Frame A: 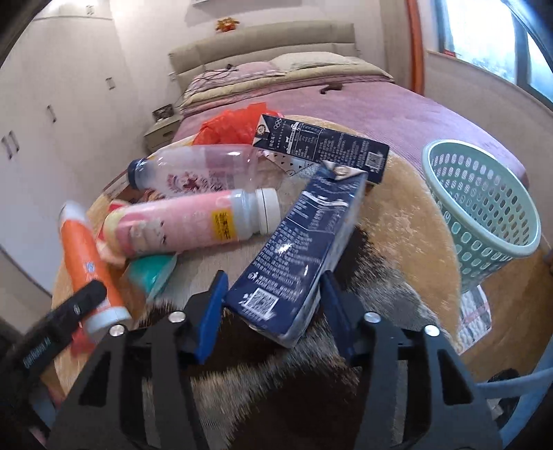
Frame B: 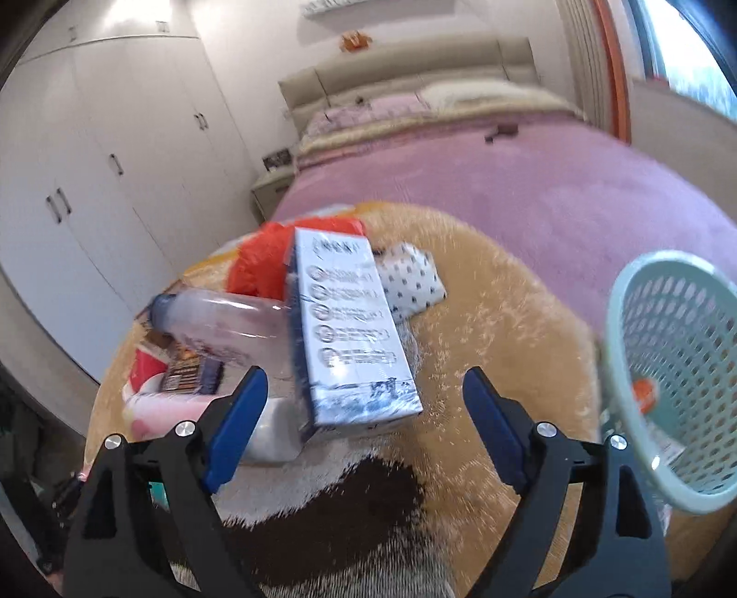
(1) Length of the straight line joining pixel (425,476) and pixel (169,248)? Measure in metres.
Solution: 1.481 m
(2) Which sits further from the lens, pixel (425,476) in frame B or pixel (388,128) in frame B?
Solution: pixel (388,128) in frame B
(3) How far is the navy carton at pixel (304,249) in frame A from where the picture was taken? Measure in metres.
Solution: 0.121 m
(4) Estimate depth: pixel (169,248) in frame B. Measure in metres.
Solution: 1.145 m
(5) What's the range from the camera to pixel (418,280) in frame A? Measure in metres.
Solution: 0.140 m
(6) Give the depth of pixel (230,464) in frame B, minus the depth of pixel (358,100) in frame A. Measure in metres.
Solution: -0.896 m
